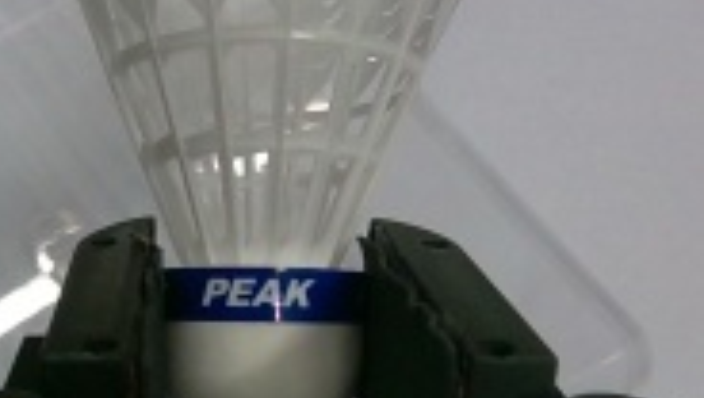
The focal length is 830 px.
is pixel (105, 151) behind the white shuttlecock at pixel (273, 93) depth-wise Yes.
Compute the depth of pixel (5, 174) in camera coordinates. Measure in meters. The depth is 0.25 meters.
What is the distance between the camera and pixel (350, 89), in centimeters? I'd say 9 centimeters.
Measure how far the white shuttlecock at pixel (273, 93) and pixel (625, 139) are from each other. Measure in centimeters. It comes to 24 centimeters.
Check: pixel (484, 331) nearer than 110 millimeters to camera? Yes.
